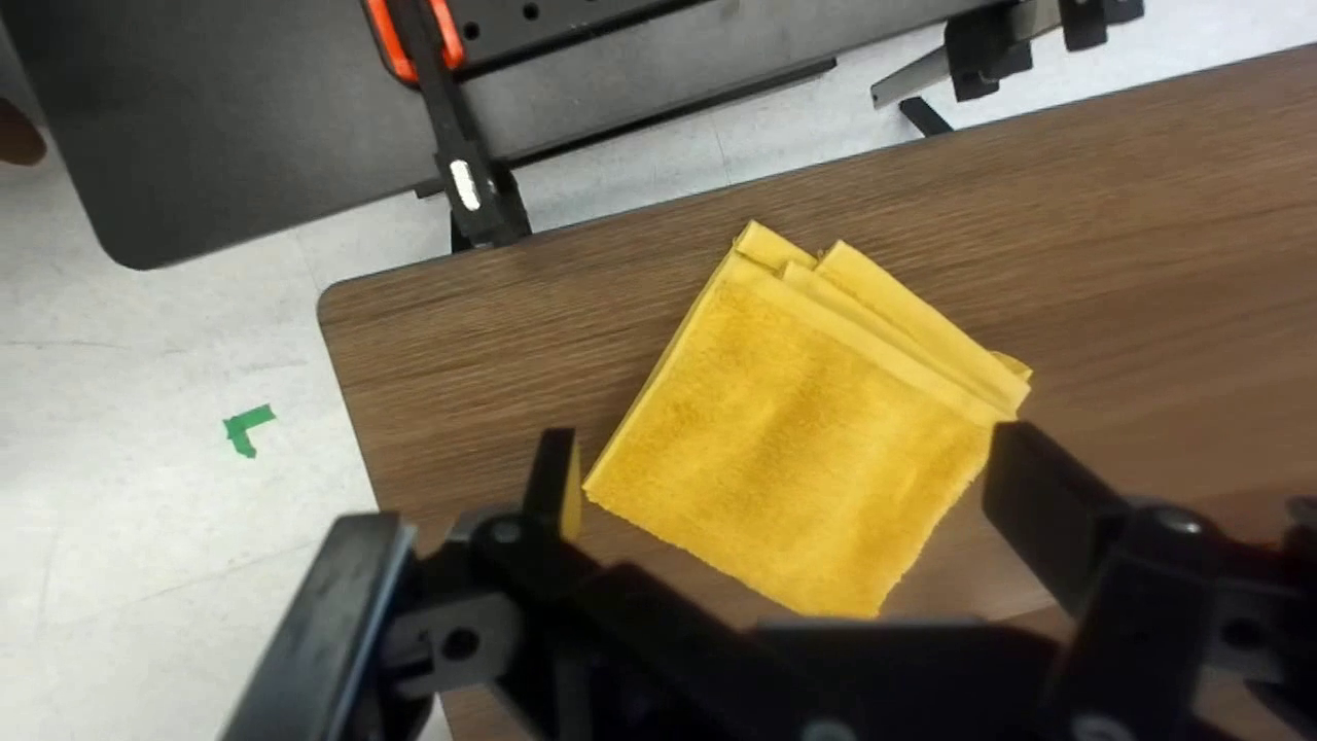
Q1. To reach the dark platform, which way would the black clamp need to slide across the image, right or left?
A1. left

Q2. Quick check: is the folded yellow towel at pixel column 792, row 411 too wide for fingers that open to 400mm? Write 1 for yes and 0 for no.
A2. 0

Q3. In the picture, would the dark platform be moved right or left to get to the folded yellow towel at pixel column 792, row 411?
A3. right

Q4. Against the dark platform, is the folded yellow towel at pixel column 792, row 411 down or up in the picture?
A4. down

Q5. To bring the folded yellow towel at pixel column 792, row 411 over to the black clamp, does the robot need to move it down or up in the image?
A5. up

